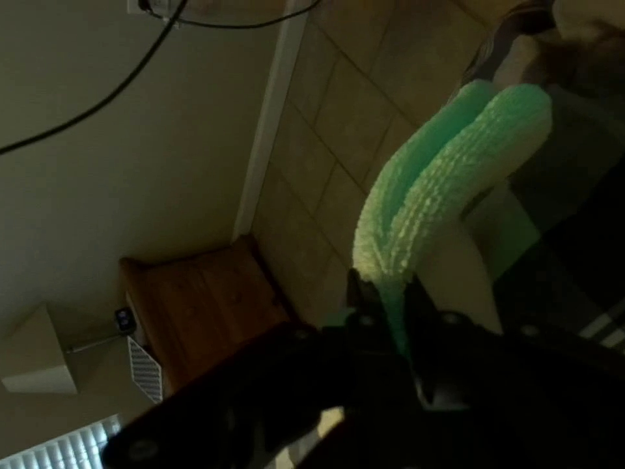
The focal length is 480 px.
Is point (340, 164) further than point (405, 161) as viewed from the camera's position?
Yes

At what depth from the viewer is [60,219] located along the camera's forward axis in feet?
6.122

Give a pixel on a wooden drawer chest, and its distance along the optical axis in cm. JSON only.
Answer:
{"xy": [198, 306], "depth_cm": 223.1}

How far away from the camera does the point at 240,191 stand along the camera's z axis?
2.321 meters

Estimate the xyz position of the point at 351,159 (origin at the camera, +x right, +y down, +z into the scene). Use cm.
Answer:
(13.5, -26.4, 168.2)

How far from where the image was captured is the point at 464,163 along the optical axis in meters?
0.167

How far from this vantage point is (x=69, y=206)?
6.047 ft

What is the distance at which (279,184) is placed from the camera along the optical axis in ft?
7.099

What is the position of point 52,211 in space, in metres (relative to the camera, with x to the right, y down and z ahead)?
(-1.004, -0.089, 1.818)

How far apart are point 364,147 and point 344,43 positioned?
340 mm

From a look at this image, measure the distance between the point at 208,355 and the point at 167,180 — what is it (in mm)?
779

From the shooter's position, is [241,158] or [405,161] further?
[241,158]

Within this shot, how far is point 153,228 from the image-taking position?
2179 mm

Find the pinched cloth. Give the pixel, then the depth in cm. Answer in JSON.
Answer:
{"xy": [452, 150], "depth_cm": 17.0}

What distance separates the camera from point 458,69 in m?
1.230

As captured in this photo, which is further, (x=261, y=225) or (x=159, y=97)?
(x=261, y=225)

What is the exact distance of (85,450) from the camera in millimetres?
2160

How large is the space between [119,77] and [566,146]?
157.0cm

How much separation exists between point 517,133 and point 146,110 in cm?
172.7
